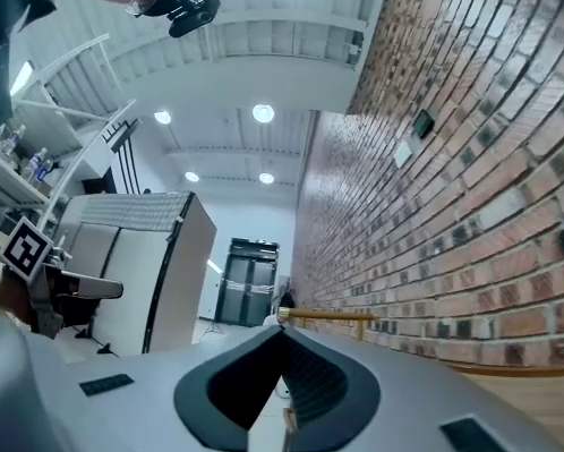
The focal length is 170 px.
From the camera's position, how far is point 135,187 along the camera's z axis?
3.65m

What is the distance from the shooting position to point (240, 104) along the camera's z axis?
1534 millimetres

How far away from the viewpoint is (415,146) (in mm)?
538

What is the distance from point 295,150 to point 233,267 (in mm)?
4616

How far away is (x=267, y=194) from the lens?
23.505 feet

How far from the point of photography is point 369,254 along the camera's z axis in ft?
2.67

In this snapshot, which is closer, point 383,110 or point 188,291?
point 383,110

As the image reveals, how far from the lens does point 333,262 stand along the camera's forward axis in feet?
4.54

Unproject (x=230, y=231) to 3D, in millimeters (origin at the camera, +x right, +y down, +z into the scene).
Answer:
(-1957, 200, 6348)

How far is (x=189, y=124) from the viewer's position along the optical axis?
486.6 centimetres

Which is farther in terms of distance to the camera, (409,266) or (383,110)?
(383,110)

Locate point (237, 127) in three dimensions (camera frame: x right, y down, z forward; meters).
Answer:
(-1.411, -3.151, 5.033)

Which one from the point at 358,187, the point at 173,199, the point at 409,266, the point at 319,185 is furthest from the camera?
the point at 319,185

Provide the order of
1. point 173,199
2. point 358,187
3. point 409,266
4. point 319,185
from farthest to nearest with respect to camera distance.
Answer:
point 319,185, point 173,199, point 358,187, point 409,266

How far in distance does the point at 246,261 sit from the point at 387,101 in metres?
5.84

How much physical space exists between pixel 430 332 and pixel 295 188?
729.6 cm

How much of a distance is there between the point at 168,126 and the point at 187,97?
16.098 feet

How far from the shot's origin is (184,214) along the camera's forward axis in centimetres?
158.9

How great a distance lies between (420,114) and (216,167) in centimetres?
710.8

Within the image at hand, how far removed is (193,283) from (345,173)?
199.6 cm

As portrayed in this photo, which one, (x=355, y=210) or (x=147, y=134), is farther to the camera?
(x=147, y=134)

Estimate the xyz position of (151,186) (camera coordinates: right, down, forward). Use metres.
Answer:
(-4.549, -1.465, 5.127)

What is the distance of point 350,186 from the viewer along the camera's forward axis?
1238 millimetres
